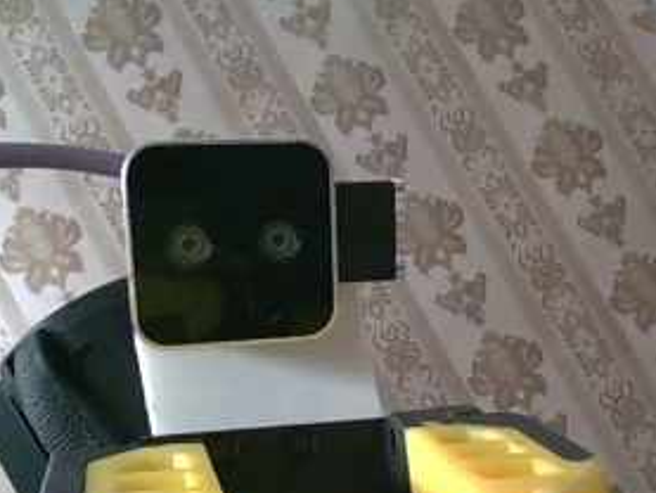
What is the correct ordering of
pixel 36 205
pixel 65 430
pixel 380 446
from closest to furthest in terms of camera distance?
pixel 380 446, pixel 65 430, pixel 36 205

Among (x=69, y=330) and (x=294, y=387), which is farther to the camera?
(x=69, y=330)

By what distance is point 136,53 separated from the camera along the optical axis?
79.9 centimetres

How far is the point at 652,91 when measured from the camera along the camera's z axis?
2.647 feet

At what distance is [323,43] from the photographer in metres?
0.808

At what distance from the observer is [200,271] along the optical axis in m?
0.196

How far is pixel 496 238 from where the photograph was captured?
78.0cm

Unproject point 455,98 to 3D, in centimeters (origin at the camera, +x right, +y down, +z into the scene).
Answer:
(11.2, -12.7, 80.2)

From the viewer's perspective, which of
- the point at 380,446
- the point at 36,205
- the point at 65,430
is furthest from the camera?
the point at 36,205

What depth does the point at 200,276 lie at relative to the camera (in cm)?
19.6

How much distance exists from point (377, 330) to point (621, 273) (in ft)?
0.708

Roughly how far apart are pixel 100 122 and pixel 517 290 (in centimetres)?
37.2

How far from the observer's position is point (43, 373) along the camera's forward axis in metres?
0.261

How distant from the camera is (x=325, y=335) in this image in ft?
0.668

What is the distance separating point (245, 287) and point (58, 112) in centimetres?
63.4

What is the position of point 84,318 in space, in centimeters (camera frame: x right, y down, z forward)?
(-6.8, 2.1, 26.5)

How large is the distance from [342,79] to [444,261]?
17.9cm

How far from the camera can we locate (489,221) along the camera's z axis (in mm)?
782

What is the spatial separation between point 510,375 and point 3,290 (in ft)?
1.359

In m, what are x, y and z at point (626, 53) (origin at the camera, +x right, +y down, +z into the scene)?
(0.266, -0.172, 0.813)

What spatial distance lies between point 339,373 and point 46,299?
600 millimetres

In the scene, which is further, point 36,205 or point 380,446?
point 36,205

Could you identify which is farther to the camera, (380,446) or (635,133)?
(635,133)
